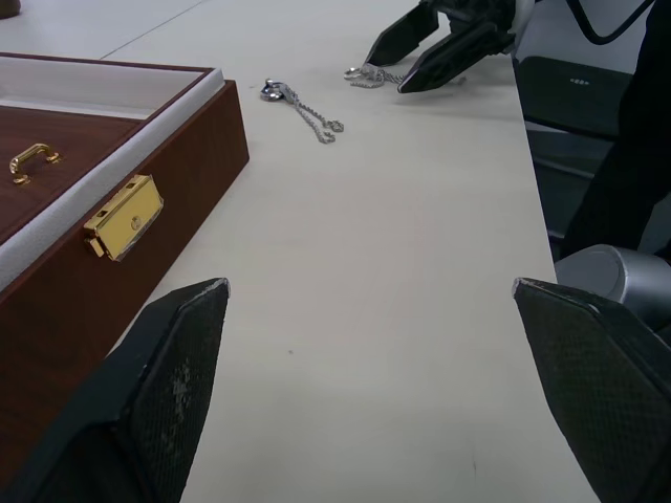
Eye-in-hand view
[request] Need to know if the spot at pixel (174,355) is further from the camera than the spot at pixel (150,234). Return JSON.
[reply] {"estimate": false}
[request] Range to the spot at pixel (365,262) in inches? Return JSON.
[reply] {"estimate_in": 7.6}
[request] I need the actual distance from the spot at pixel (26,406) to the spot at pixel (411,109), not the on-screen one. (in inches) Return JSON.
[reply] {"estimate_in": 11.0}
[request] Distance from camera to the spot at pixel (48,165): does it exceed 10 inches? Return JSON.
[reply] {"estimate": false}
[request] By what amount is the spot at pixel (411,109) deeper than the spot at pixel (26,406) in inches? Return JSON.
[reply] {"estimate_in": 7.0}
